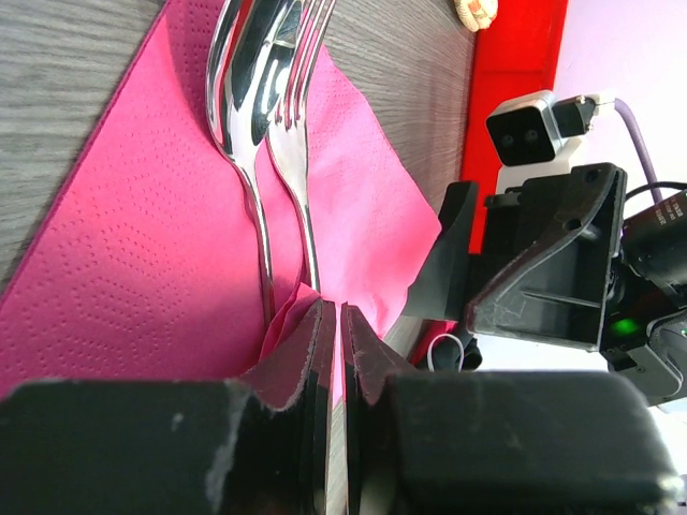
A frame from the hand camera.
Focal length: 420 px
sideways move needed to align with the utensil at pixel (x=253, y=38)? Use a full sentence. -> The off-center distance of the utensil at pixel (x=253, y=38) from the gripper centerline is 0.018 m left.
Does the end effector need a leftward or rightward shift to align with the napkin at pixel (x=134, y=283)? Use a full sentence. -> Aligning the TCP with the napkin requires a shift to the left.
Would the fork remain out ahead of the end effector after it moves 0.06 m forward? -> No.
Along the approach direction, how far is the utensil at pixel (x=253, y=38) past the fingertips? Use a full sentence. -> Along where the gripper points, the separation between its tips and the utensil at pixel (x=253, y=38) is 0.023 m.
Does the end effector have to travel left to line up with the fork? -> Yes.
